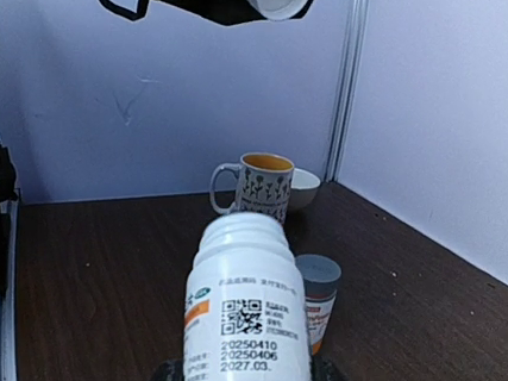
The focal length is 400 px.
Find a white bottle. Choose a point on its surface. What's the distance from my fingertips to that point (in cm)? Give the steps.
Where the fingertips would meet: pixel (249, 378), depth ≈ 9.2 cm
White bottle: pixel (245, 331), depth ≈ 8.2 cm
Ahead = object depth - fingertip depth = 8.2 - 9.2 = -1.0 cm
Right of the fingertips ≈ -0.1 cm
Down from the fingertips ≈ -1.8 cm
Straight-line distance = √(ahead² + right² + down²) = √((-1.0)² + (-0.1)² + (-1.8)²) = 2.1 cm
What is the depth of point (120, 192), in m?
0.784
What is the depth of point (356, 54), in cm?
91.6
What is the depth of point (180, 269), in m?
0.534
